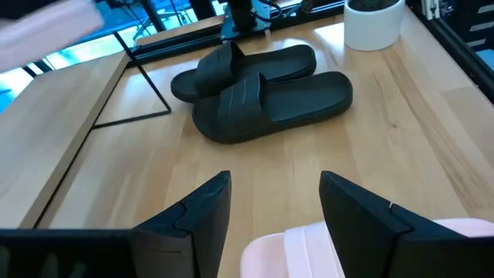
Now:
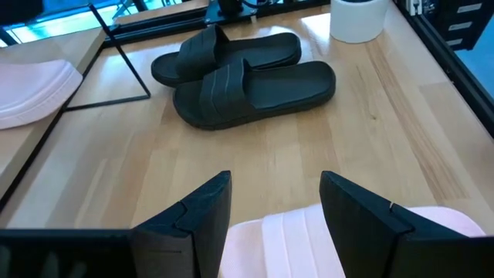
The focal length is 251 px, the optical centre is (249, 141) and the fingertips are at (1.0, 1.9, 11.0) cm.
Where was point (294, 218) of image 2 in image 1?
[316, 230]
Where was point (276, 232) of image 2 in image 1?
[299, 245]
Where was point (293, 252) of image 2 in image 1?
[317, 266]
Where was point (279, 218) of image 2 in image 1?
[301, 230]
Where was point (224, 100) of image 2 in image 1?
[241, 113]
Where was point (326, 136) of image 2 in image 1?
[345, 146]
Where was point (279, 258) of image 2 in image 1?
[302, 272]
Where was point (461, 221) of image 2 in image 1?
[490, 231]
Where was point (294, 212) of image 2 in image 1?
[316, 225]
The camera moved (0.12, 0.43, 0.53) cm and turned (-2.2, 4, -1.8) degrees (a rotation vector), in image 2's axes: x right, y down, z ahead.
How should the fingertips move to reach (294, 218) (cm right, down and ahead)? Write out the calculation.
Match in image 1: (316, 230)
Lens distortion: small
With the camera's turn undone = (316, 230) rotated by (2.2, -4, 1.8) degrees = (294, 220)
Parallax in y = 220 - 218 = 2 px, too small to triangulate
Estimated depth ≈ 24.3 cm
Right of the camera = (x - centre x) · depth / focal length = (294 - 249) · 24.3 / 251 = 4.4 cm
Down from the camera = (y - centre y) · depth / focal length = (218 - 141) · 24.3 / 251 = 7.5 cm
From the fingertips = (right, down, depth) - fingertips = (4.4, 7.5, 24.3) - (1.0, 1.9, 11.0) = (3.4, 5.6, 13.3) cm
If I closed now, would that point be between the fingertips? no
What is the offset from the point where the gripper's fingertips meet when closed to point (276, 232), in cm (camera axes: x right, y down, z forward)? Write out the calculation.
Match in image 1: (299, 245)
Lens distortion: small
With the camera's turn undone = (299, 245) rotated by (2.2, -4, 1.8) degrees = (277, 234)
Parallax in y = 234 - 232 = 2 px, too small to triangulate
Estimated depth ≈ 24.3 cm
Right of the camera = (x - centre x) · depth / focal length = (276 - 249) · 24.3 / 251 = 2.6 cm
Down from the camera = (y - centre y) · depth / focal length = (232 - 141) · 24.3 / 251 = 8.8 cm
From the fingertips = (right, down, depth) - fingertips = (2.6, 8.8, 24.3) - (1.0, 1.9, 11.0) = (1.6, 6.9, 13.3) cm
If I closed now, would that point be between the fingertips? no
